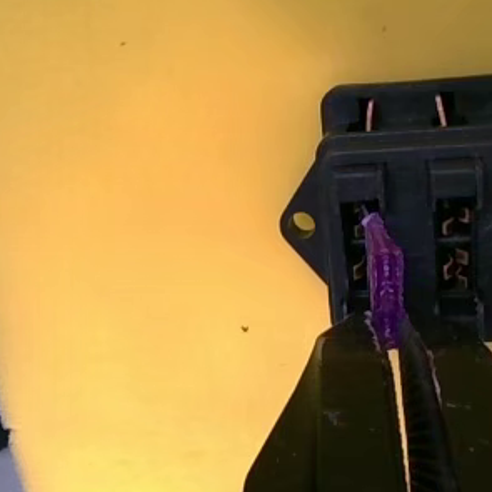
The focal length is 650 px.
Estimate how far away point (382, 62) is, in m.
0.113
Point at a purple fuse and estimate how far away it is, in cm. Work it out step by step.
Position in the image: (382, 281)
Opposite edges: (379, 214), (393, 347)
Size in pixels = √((393 − 379)² + (347 − 214)²) = 134 px
True size ≈ 2.1 cm
Depth = focal length × true size ÷ size in pixels = 650 × 2.1 ÷ 134 = 10.2 cm
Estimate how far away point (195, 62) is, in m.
0.119
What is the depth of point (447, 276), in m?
0.104
